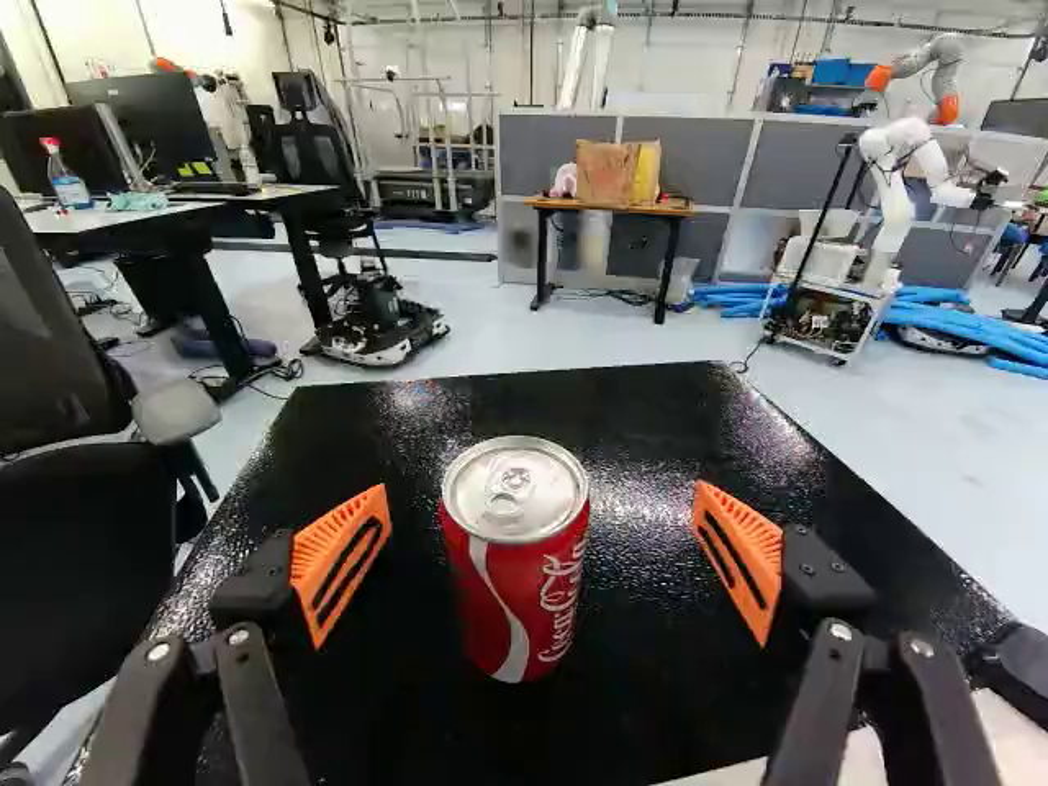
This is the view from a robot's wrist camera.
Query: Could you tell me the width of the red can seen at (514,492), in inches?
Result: 1.9 in.
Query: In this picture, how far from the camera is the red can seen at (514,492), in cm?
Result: 14.2 cm.
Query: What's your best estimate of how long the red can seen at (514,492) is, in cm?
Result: 11.2 cm.
